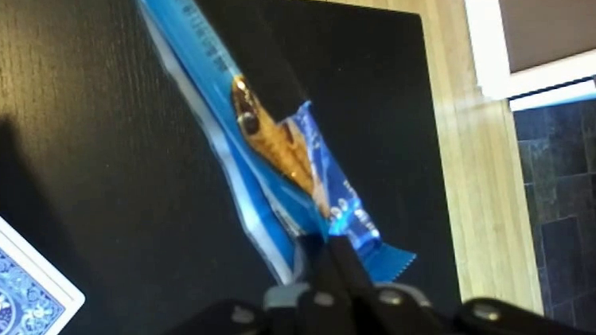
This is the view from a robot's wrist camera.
* **lens-to-packet at pixel <246, 104> distance:** 16 cm.
* **viewer distance to point <539, 77>:** 203 cm.
* **range to point <418, 208>:** 49 cm.
* **point <558, 195>-point <128, 81> closer to camera:** Point <128, 81>.
* **point <143, 236> range from camera:** 32 cm.
* **3D dist the packet at pixel <246, 104> to point <143, 236>:** 18 cm.
